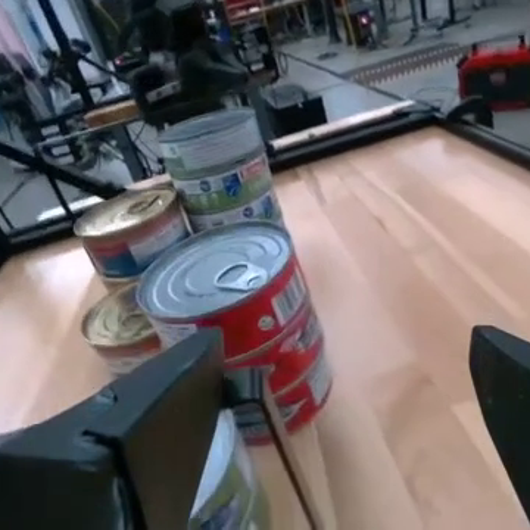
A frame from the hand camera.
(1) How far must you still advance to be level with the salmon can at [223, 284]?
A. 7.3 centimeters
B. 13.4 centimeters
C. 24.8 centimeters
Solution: B. 13.4 centimeters
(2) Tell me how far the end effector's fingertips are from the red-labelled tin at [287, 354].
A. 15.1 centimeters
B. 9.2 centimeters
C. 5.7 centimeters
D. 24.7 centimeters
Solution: A. 15.1 centimeters
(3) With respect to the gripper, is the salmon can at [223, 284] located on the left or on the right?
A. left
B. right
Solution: A. left
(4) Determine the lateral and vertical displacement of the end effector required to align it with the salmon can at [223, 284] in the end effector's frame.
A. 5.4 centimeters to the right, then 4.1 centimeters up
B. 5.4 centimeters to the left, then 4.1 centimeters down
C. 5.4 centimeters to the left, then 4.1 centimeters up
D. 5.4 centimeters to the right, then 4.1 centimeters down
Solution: B. 5.4 centimeters to the left, then 4.1 centimeters down
